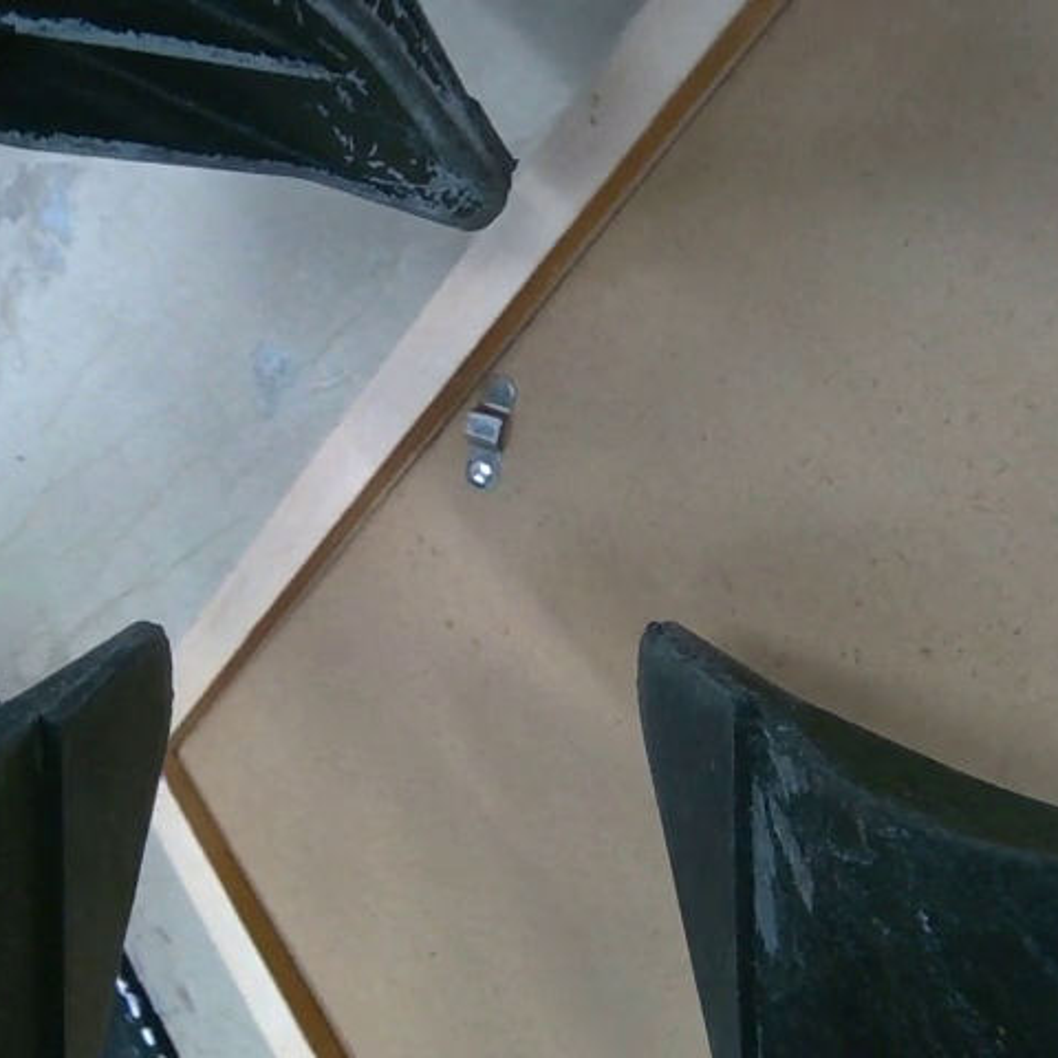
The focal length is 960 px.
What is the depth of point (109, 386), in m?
0.281
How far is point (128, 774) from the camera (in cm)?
12.6
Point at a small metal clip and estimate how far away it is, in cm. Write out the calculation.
Location: (490, 413)
Edges: (473, 485), (500, 375)
Apparent size = √((500 − 473)² + (485 − 375)²) = 113 px
True size ≈ 2.2 cm
Distance from the camera = focal length × true size ÷ apparent size = 960 × 2.2 ÷ 113 = 18.7 cm
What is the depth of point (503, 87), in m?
0.188
